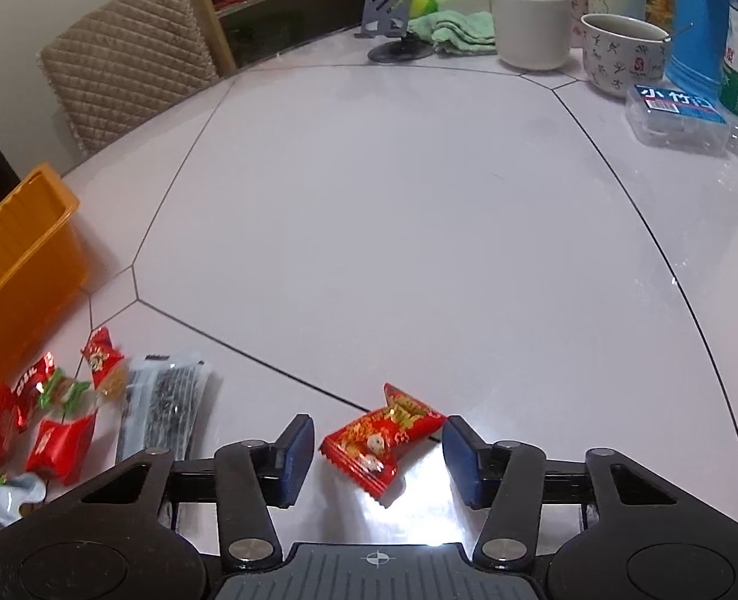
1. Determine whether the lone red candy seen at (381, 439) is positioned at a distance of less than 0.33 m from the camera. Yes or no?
yes
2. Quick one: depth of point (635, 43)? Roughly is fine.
0.27 m
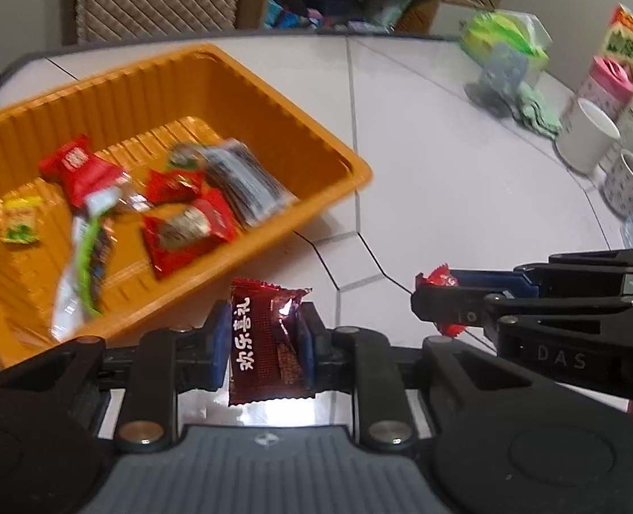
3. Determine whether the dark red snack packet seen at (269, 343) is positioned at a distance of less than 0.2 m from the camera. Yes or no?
yes
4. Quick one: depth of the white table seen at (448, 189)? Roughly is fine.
0.43 m
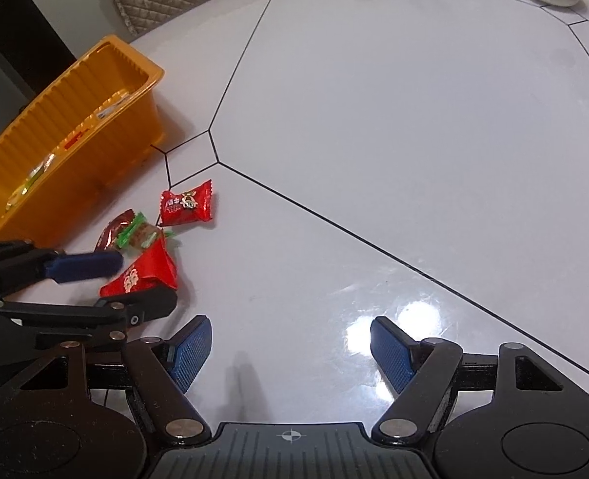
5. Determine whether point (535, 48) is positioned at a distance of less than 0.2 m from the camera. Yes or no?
no
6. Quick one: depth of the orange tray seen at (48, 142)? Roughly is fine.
0.38 m
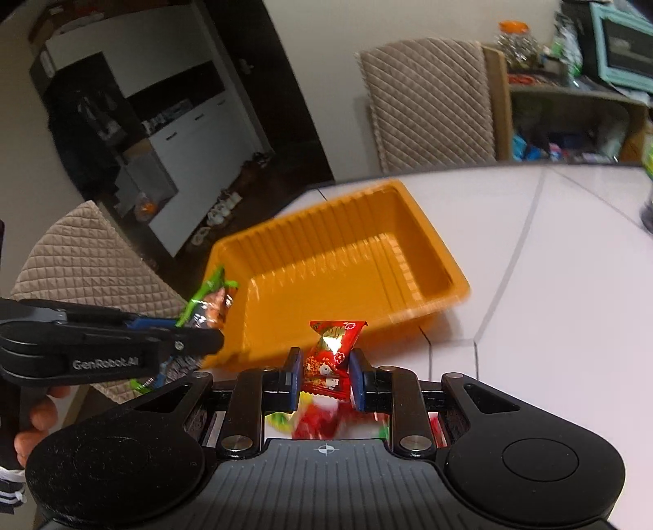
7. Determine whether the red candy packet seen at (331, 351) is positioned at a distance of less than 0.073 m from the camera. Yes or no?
no
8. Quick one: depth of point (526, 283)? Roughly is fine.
0.29 m
